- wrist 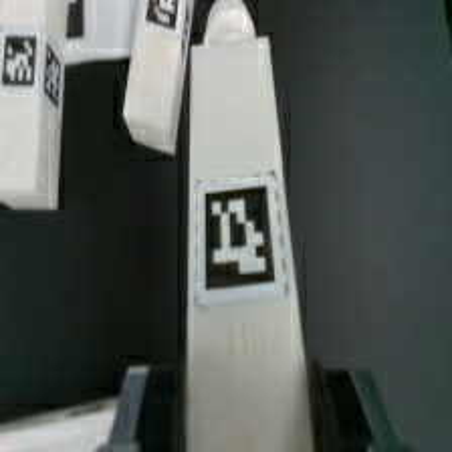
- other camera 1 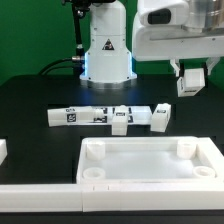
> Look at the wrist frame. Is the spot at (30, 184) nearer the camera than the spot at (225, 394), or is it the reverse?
Weighing the spot at (30, 184) against the spot at (225, 394) for camera distance, the nearer is the spot at (225, 394).
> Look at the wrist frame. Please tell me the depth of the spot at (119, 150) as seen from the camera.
The spot at (119, 150) has a depth from the camera of 234mm.
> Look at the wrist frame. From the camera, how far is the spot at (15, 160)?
The spot at (15, 160) lies at roughly 197mm from the camera.
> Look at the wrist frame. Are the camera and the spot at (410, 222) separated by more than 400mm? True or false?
false
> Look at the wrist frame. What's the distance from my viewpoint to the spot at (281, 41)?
From the lens, the spot at (281, 41) is about 252mm away.
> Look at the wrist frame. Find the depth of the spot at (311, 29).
The spot at (311, 29) lies at roughly 255mm from the camera.
